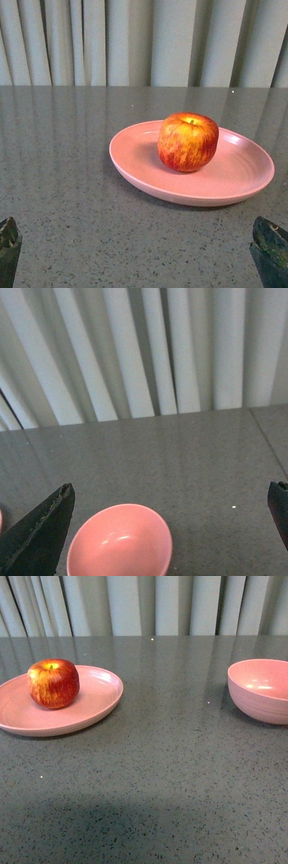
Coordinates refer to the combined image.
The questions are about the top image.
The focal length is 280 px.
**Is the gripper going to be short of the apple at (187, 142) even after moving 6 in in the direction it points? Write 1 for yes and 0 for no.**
1

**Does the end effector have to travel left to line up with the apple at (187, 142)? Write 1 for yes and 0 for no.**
0

